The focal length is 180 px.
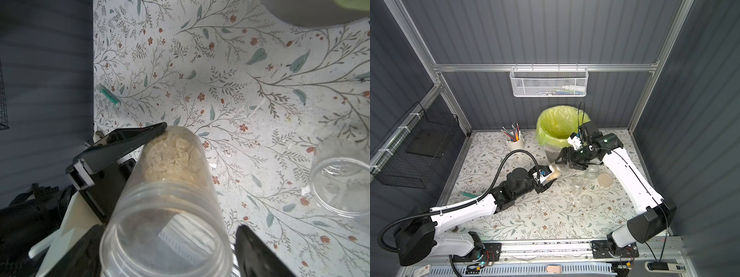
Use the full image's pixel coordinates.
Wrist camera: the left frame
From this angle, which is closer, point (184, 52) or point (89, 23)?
point (184, 52)

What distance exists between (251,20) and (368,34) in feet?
0.48

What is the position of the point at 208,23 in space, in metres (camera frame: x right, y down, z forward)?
(0.043, -0.206, 0.342)

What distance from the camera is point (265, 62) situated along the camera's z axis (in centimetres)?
29.8

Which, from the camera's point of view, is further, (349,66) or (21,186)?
(21,186)

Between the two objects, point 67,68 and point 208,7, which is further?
point 67,68

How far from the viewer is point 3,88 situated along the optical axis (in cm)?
47.1

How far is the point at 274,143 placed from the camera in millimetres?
311

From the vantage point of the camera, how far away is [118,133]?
0.19 metres

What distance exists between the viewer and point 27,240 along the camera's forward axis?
161mm

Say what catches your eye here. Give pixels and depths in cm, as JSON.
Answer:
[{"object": "counter", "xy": [282, 75], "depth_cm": 28.7}]

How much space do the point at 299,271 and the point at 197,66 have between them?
1.296ft

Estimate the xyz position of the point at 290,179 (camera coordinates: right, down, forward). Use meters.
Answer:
(0.172, 0.063, 0.307)

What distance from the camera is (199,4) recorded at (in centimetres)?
34.6

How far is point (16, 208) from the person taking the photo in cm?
18.0

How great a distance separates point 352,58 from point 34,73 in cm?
74.9

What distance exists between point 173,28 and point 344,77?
1.034 ft

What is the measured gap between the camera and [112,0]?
49.3 centimetres
